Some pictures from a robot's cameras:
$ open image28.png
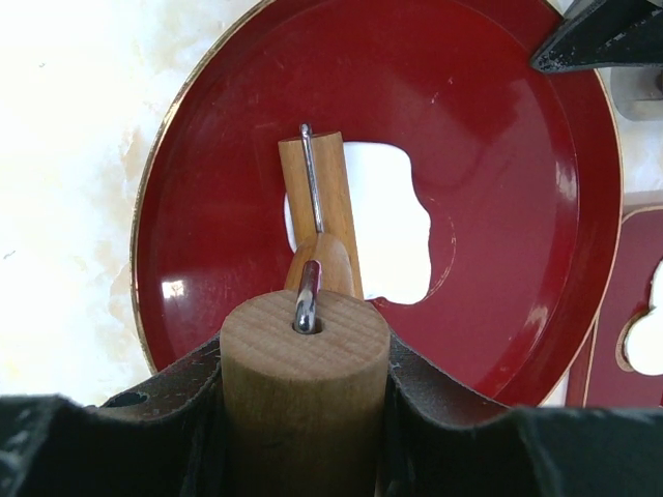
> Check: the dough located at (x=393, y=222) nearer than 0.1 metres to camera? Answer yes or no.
No
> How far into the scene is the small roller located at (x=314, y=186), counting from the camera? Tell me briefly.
The camera is 0.209 metres from the small roller located at (x=314, y=186).
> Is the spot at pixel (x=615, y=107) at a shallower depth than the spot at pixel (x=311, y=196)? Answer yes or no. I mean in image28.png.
No
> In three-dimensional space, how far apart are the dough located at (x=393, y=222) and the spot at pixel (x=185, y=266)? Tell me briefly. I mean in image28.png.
I get 0.114 metres.
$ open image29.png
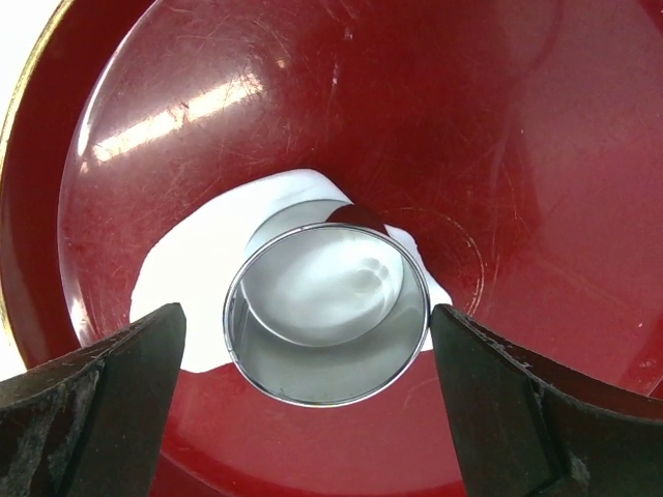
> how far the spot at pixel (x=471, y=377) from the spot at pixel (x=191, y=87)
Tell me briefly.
Around 0.133 metres.
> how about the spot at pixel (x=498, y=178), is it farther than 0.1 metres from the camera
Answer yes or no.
Yes
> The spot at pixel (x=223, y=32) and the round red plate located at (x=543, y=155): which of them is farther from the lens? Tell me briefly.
The round red plate located at (x=543, y=155) sits farther back.
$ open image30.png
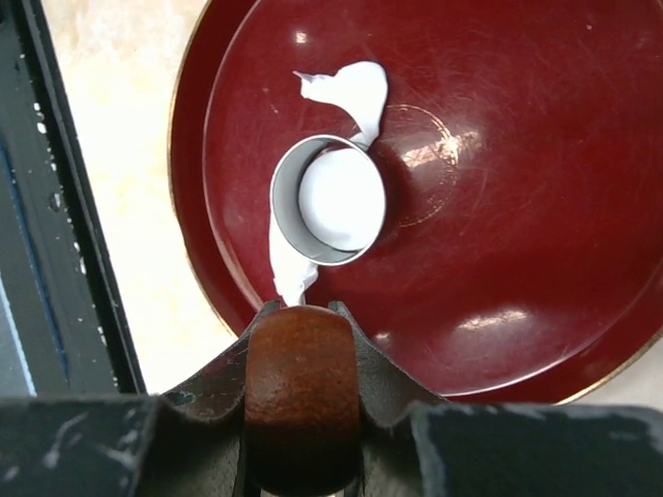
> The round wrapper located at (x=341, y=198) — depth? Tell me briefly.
It's about 0.273 metres away.
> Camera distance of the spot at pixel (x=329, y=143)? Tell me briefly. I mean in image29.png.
I'd say 0.170 metres.
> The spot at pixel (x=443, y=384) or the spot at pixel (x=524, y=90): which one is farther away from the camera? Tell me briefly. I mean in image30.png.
My answer is the spot at pixel (x=443, y=384).
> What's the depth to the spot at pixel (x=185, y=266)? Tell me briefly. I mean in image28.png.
Roughly 0.218 metres.
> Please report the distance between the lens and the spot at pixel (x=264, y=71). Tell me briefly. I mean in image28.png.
Maybe 0.212 metres.
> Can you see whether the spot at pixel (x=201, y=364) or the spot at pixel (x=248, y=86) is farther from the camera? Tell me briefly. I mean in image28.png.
The spot at pixel (x=248, y=86) is more distant.
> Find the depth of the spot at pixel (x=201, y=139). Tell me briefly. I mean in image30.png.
About 0.307 metres from the camera.
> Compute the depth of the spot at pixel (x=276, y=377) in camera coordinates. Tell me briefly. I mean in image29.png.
Roughly 0.166 metres.
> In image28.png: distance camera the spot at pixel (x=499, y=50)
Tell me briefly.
The camera is 0.259 metres from the spot at pixel (x=499, y=50).
